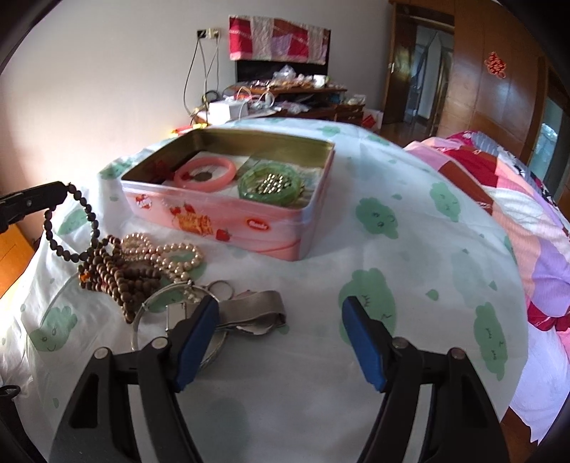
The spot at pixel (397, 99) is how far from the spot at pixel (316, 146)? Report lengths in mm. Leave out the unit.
3542
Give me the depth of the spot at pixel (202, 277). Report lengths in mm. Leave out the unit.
155
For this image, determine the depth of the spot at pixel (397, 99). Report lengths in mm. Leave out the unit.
2461
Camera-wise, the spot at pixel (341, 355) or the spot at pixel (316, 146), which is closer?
spot at pixel (341, 355)
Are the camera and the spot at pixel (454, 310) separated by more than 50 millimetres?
Yes
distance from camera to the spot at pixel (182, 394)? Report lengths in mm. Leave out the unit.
95
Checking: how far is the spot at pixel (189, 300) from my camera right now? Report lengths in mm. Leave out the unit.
139
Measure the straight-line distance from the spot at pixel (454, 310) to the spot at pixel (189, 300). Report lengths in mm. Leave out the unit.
201
